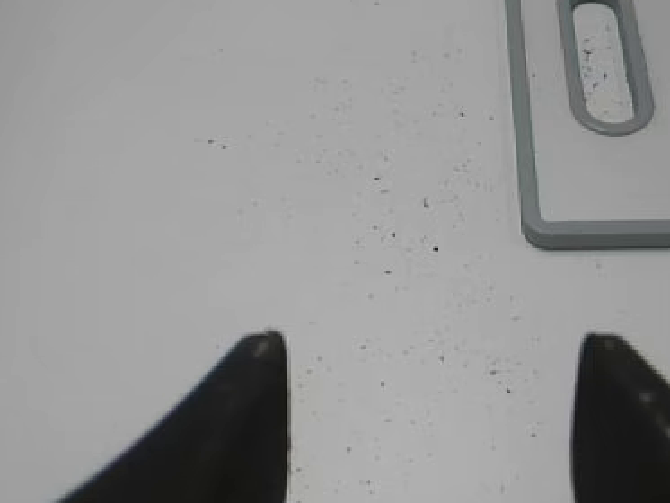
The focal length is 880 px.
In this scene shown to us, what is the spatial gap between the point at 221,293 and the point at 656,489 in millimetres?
304

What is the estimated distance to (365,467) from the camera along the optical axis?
0.338 metres

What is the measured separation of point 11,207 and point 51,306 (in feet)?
0.213

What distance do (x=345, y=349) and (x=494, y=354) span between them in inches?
2.40

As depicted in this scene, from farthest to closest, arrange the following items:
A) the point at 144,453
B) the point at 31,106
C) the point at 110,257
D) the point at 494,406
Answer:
the point at 31,106
the point at 110,257
the point at 494,406
the point at 144,453

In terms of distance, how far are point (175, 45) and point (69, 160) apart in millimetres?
90

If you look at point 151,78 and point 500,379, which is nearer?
point 500,379

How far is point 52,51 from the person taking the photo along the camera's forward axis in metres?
0.498

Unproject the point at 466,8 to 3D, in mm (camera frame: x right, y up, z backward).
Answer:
(73, 136, -478)

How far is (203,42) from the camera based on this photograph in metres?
0.488

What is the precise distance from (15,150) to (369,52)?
0.610 feet

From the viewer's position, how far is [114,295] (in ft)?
1.308

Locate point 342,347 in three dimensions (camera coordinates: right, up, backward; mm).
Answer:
(3, -39, -368)

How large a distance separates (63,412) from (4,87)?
203mm

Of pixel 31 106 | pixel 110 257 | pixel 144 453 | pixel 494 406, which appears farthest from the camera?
pixel 31 106

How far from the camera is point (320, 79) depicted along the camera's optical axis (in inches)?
18.13

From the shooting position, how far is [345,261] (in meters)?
0.393

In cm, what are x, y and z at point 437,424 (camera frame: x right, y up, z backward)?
(4.0, -6.6, -34.4)

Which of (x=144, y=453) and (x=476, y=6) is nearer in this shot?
(x=144, y=453)

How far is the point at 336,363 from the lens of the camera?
36.5 cm

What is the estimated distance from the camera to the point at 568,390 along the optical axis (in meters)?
0.344

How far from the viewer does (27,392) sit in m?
0.377

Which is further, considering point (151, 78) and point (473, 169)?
point (151, 78)
